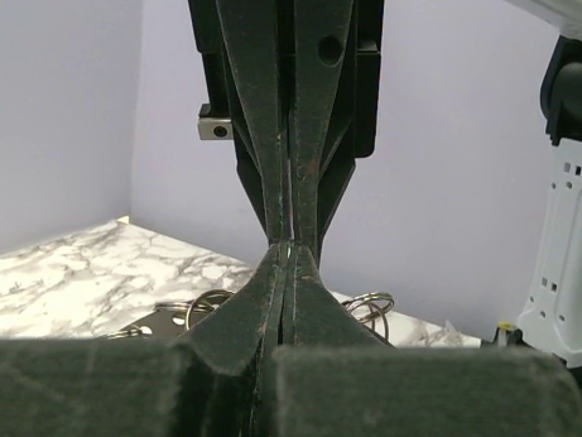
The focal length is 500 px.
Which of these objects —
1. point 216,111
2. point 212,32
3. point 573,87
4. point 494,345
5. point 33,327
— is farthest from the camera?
point 494,345

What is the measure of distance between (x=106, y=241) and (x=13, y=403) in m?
0.917

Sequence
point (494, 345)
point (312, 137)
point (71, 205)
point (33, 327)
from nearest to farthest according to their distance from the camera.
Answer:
point (312, 137) < point (33, 327) < point (494, 345) < point (71, 205)

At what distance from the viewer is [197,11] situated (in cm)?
17.6

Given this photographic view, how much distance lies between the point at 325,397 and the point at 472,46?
76.9 cm

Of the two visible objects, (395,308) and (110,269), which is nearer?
(110,269)

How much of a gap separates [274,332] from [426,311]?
0.793 metres

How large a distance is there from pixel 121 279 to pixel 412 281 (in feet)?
1.527

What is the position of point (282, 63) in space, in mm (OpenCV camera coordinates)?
(-3, -52, 164)

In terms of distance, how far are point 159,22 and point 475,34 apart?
1.848 ft

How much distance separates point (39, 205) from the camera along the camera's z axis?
0.837m

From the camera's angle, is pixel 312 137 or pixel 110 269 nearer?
pixel 312 137

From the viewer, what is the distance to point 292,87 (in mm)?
164

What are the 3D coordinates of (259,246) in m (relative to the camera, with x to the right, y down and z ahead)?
(-0.059, 0.053, 0.938)

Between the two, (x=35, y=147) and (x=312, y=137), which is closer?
(x=312, y=137)

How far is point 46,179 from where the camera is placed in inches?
32.89

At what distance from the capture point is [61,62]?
79.2 centimetres

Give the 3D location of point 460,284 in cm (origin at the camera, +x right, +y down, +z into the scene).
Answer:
(27.5, 10.8, 79.8)

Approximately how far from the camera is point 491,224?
2.475 ft

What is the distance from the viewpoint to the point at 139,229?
969 millimetres

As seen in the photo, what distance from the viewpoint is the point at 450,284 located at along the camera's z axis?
2.637 ft

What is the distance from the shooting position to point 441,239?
0.791m

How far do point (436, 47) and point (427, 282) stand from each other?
1.233 feet
